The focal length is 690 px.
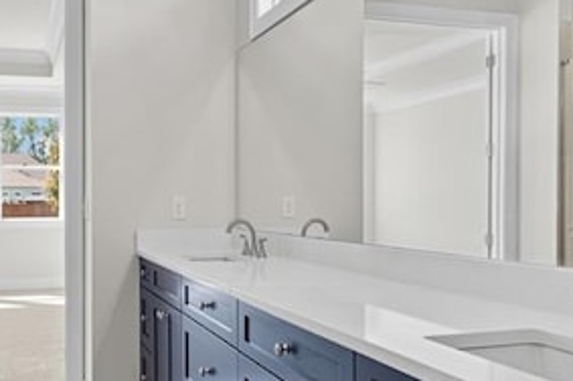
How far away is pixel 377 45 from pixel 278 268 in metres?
0.90

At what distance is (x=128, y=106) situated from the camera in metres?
3.38

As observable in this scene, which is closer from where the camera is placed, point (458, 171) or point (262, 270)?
point (458, 171)

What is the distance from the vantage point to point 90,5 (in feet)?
11.1

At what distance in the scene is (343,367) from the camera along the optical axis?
1.39m

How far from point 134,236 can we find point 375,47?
163cm

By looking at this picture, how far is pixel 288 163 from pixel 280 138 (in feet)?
0.46

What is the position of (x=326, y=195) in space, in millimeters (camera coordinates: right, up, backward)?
(153, -21, -2757)

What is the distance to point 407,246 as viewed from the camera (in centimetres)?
226

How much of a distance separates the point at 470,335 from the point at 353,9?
1462mm

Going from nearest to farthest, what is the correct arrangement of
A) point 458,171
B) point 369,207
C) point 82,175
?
point 458,171, point 369,207, point 82,175

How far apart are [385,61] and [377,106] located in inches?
6.0

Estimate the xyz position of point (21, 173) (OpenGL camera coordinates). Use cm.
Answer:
(-326, 21, -814)

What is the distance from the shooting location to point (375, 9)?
2.37m

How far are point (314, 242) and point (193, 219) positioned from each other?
891 millimetres

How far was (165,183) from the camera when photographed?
11.3 ft

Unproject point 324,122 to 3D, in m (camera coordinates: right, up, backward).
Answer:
(0.14, 0.27, -2.76)

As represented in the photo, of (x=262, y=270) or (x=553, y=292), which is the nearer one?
(x=553, y=292)

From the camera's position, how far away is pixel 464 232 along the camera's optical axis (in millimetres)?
2014

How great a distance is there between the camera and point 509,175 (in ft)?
6.05

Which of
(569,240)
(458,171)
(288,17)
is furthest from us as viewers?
(288,17)

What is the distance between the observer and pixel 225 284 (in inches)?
81.8
